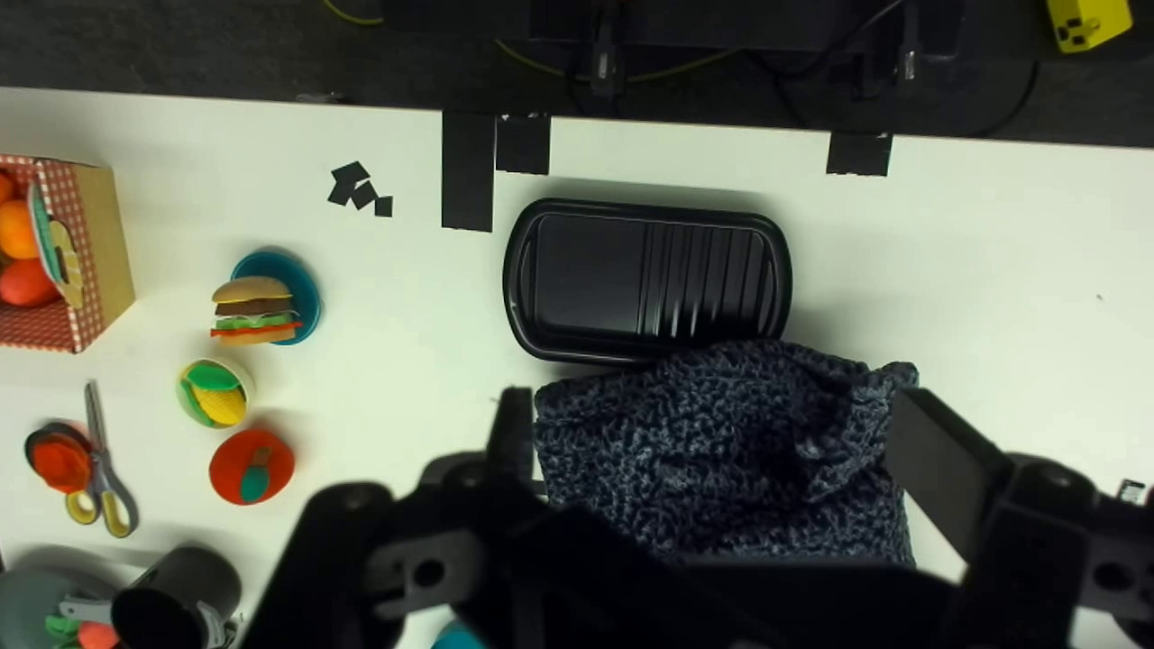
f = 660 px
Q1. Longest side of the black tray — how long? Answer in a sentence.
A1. It's about 10.4 inches long.

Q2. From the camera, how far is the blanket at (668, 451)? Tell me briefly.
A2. Estimated at 22.0 inches.

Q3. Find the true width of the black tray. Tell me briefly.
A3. Approximately 5.7 inches.

